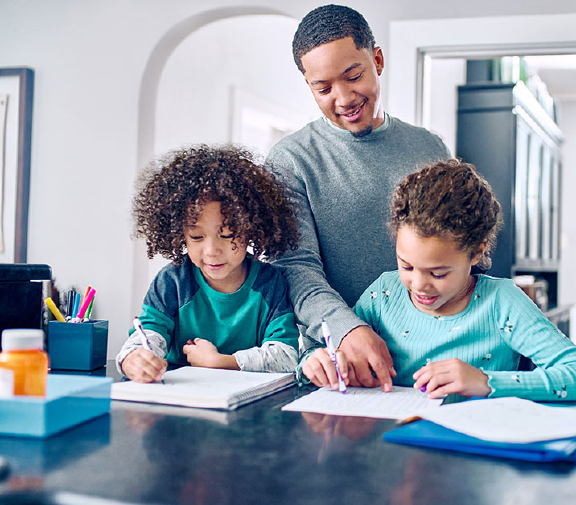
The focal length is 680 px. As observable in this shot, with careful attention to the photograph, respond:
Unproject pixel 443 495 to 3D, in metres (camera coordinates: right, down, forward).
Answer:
(0.14, 0.23, 0.63)

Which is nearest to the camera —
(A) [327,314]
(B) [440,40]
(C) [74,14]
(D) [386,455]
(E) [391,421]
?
(D) [386,455]

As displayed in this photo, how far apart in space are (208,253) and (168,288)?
14cm

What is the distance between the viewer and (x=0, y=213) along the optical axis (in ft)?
10.2

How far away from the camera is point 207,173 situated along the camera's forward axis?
141cm

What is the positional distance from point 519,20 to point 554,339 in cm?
173

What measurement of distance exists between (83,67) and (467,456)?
2770 mm

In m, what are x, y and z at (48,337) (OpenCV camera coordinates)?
(-0.47, 0.17, 1.34)

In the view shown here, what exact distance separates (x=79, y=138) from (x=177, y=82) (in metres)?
0.56

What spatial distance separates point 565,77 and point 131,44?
15.4 ft

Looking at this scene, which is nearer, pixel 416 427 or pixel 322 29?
pixel 416 427

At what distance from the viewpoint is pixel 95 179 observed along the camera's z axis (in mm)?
3027

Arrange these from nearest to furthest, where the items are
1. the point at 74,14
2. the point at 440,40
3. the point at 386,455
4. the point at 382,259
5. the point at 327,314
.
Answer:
the point at 386,455 < the point at 327,314 < the point at 382,259 < the point at 440,40 < the point at 74,14

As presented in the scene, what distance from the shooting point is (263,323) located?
1.43m

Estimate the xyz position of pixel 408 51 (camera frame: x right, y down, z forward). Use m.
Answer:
(0.47, -0.78, 2.63)

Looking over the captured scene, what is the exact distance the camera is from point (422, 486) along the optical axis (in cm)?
65

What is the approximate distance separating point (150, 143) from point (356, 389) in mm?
2169

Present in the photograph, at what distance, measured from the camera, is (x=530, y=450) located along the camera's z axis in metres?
0.74

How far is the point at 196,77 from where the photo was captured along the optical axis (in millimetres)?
3510

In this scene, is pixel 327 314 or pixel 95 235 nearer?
pixel 327 314

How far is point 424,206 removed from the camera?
4.08 ft

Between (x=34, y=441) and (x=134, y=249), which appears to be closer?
(x=34, y=441)

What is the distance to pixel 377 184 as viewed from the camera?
1594 millimetres
